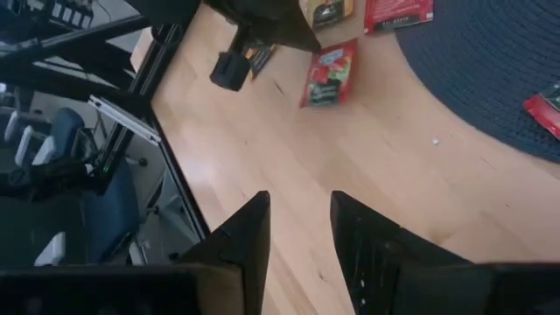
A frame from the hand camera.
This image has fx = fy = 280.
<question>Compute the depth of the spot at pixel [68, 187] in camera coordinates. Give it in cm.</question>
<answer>65.6 cm or so.</answer>
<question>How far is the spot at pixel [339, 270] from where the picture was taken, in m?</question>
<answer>It's 0.288 m away.</answer>
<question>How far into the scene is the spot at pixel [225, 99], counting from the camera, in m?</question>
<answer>About 0.443 m from the camera.</answer>
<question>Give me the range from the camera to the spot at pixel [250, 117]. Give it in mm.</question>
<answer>Close to 400 mm.</answer>
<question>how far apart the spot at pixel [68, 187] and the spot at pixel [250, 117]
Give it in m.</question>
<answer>My estimate is 0.533 m.</answer>
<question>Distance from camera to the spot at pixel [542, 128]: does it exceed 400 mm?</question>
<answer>No.</answer>
